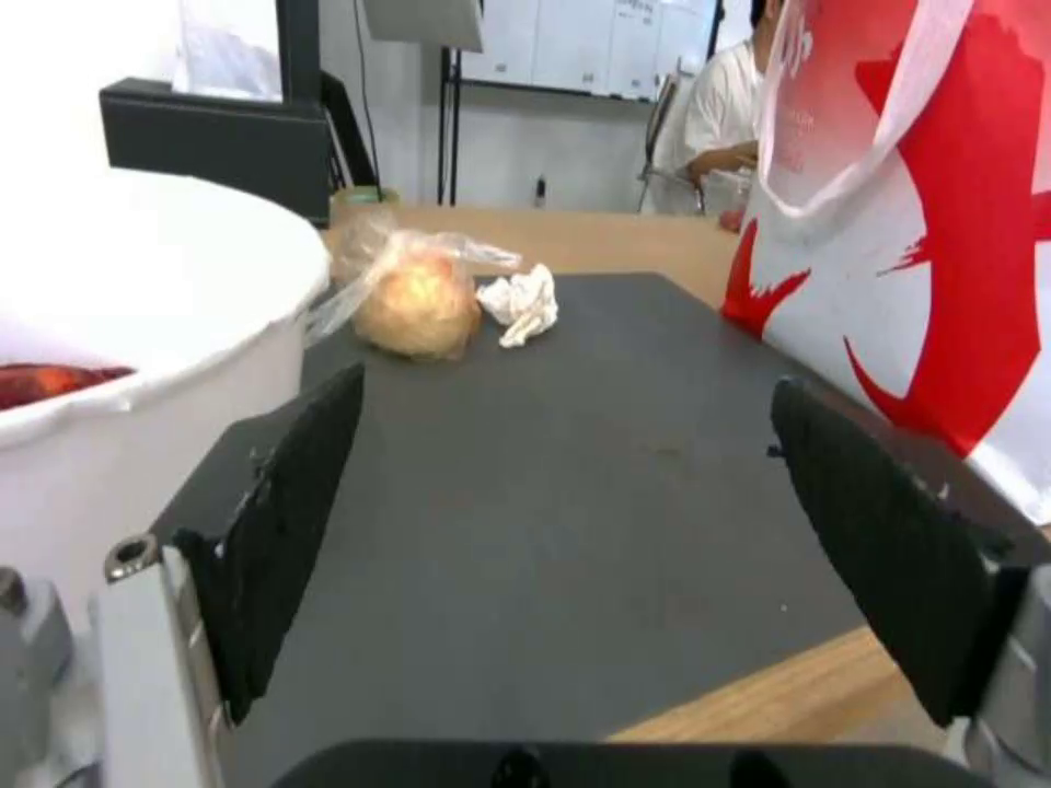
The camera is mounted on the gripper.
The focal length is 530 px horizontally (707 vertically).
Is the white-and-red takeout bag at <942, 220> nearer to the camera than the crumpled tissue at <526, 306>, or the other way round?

Looks like the white-and-red takeout bag.

